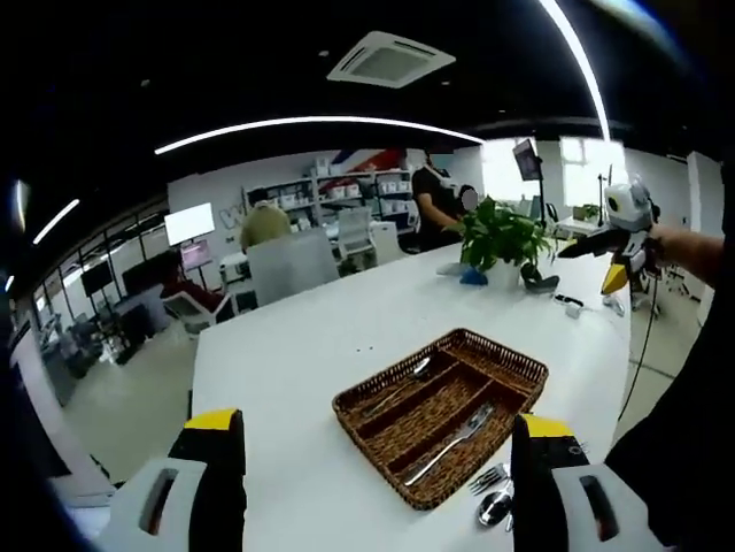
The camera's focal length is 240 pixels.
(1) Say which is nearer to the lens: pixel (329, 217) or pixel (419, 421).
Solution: Pixel (419, 421).
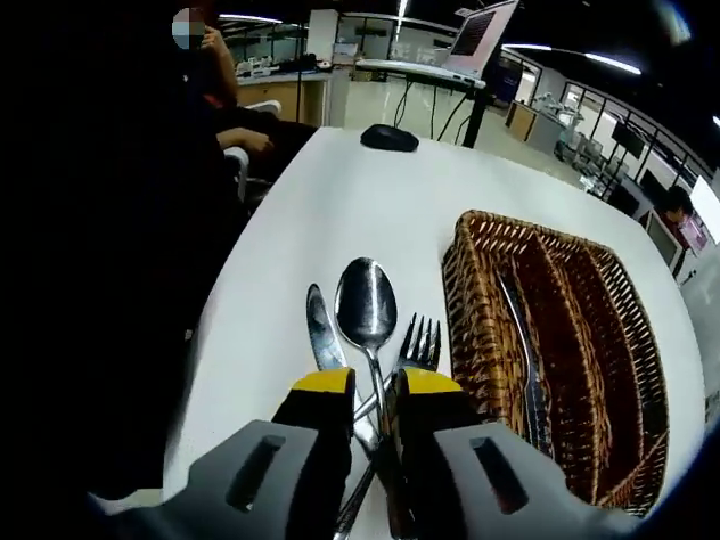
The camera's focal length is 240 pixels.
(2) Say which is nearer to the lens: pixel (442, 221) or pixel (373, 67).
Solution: Pixel (442, 221).
